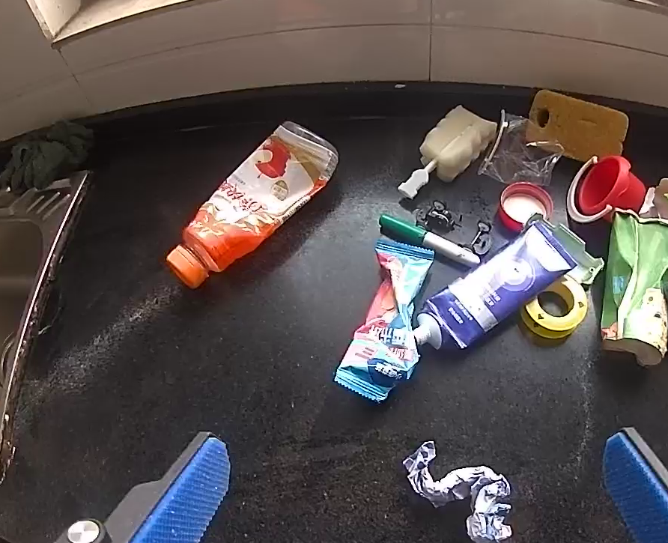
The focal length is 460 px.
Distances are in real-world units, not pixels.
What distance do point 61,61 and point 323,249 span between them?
0.436 metres

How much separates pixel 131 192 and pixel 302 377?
0.325 m

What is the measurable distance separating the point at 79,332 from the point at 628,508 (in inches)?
19.34

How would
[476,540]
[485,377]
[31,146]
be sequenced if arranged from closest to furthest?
[476,540] < [485,377] < [31,146]

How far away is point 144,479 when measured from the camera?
34.7cm

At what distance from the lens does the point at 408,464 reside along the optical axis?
0.308m

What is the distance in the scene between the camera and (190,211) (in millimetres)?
485

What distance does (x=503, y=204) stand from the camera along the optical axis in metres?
0.418

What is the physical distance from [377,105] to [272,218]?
18.8cm

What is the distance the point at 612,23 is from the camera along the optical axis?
1.160 ft

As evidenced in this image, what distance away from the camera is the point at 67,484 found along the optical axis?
35.3 centimetres

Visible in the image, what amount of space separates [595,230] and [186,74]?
488mm

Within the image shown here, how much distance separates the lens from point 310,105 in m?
0.510

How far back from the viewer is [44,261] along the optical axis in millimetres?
481

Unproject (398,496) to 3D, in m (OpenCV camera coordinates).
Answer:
(0.044, 0.167, 0.312)

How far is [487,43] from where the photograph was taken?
1.368 feet

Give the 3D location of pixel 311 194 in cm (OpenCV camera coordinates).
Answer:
(-2.2, -7.3, 43.5)

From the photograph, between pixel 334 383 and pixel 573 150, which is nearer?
pixel 334 383

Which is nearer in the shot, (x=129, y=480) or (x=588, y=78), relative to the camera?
(x=129, y=480)

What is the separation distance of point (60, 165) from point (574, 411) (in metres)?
0.668

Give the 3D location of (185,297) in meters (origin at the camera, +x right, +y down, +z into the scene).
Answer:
(-0.145, 0.023, 0.430)

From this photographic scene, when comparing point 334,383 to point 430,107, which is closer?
point 334,383

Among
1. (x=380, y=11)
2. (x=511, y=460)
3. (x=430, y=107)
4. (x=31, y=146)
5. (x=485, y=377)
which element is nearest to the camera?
(x=511, y=460)
